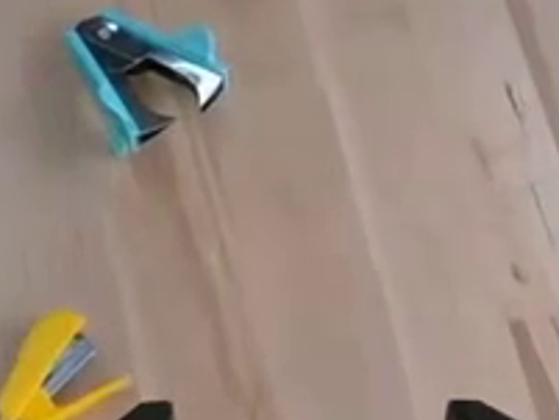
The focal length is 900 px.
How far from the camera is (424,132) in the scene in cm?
35.0

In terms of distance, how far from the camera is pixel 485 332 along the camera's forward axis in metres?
0.324

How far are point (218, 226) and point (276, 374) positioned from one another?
0.055m

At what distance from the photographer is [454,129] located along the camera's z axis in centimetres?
35.3

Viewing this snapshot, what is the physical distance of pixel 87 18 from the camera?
0.321 meters

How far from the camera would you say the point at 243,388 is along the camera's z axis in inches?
11.63

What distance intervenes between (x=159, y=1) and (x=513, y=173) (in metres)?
0.149

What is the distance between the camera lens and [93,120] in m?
0.318

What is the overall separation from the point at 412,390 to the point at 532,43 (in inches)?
6.19

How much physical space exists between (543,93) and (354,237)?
0.348ft

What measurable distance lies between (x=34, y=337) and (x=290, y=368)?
8.6 cm

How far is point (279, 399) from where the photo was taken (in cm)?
29.7

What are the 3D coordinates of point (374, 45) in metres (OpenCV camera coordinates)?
(0.036, -0.063, 0.359)

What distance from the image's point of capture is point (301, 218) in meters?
0.324

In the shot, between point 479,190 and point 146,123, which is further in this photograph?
point 479,190

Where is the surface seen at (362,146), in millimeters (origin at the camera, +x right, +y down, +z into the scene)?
(31, -23, 341)

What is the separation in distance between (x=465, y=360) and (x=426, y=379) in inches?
0.66

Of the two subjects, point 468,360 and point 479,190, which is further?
point 479,190

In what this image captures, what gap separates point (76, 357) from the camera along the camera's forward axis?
0.898ft

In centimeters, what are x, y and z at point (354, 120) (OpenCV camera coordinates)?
(2.8, -3.3, 34.4)
